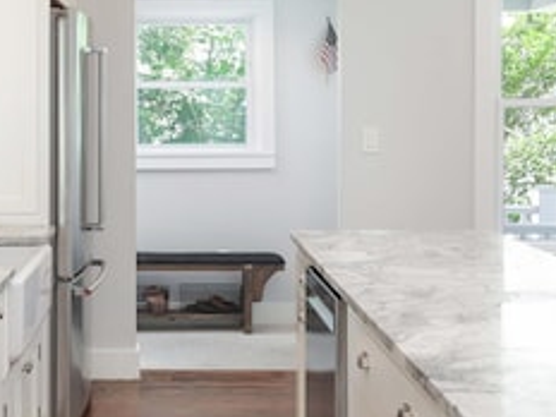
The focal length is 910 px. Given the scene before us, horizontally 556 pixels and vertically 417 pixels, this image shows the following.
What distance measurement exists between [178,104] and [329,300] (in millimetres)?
3977

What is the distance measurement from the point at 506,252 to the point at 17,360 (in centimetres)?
156

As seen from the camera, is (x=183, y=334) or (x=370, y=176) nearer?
(x=370, y=176)

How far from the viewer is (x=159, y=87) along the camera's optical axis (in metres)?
6.30

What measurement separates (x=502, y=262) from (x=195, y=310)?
11.5 ft

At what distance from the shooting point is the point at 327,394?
261 cm

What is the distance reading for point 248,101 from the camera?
20.8ft

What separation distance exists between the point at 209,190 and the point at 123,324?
1.79 metres

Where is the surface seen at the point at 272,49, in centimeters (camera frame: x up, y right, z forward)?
(110, -5, 626)

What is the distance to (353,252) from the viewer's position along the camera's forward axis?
9.67 feet

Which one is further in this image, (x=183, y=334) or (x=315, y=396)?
(x=183, y=334)

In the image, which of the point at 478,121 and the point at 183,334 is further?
the point at 183,334

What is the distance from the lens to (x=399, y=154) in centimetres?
482

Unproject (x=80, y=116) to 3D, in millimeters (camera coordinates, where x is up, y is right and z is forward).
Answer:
(379, -814, 3678)

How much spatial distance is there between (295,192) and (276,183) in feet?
0.49

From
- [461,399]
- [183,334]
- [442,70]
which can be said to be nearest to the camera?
[461,399]

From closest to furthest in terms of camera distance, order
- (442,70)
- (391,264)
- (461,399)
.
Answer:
(461,399)
(391,264)
(442,70)

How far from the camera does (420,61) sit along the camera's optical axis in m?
4.78

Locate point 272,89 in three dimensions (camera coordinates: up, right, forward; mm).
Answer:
(821, -47, 6284)

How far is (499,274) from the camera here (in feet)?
8.53

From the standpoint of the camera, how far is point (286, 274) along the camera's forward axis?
6.31 metres

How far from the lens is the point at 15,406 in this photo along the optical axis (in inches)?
108

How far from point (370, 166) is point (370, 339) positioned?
8.96 feet
